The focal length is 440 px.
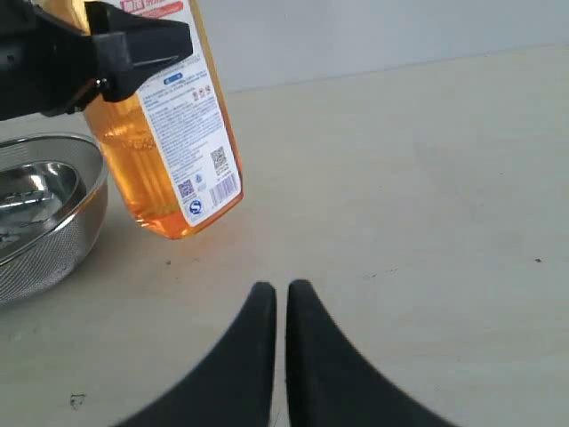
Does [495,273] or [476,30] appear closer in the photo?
[495,273]

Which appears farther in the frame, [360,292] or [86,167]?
[86,167]

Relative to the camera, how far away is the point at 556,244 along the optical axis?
325 millimetres

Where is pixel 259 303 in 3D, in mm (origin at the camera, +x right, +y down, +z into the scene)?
(-6, 25, 102)

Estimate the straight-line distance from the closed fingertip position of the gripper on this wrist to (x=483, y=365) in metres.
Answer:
0.195

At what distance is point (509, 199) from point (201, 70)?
0.892ft

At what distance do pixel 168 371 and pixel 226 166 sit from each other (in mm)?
150

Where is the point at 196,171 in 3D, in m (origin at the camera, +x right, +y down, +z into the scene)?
(-0.064, -0.017, 0.319)

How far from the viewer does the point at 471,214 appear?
0.364 meters

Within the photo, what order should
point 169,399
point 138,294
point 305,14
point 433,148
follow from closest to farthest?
point 169,399
point 138,294
point 433,148
point 305,14

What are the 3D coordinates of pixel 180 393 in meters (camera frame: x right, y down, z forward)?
(-0.016, 0.030, 0.067)

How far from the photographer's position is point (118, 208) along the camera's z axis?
1.490ft

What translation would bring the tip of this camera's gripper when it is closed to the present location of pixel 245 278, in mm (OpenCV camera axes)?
(-29, 34, 224)

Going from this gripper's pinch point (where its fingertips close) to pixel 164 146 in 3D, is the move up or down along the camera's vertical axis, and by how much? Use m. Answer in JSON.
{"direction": "up", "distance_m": 0.064}

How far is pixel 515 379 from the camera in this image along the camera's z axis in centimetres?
25.0

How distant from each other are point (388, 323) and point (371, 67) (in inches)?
17.43

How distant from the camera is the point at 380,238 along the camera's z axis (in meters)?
0.357

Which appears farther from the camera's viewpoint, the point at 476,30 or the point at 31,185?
the point at 476,30

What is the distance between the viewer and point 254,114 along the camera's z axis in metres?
0.591

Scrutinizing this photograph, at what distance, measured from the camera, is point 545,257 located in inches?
12.46

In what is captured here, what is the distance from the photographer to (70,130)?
0.638 meters

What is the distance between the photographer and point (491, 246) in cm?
33.3

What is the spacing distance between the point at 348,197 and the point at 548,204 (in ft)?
0.535

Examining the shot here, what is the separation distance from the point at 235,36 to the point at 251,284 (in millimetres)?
399

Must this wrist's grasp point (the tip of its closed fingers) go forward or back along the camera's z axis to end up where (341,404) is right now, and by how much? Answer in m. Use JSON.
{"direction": "back", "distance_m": 0.055}

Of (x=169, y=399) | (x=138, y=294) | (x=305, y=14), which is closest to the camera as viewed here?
(x=169, y=399)

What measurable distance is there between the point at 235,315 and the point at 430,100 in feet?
1.213
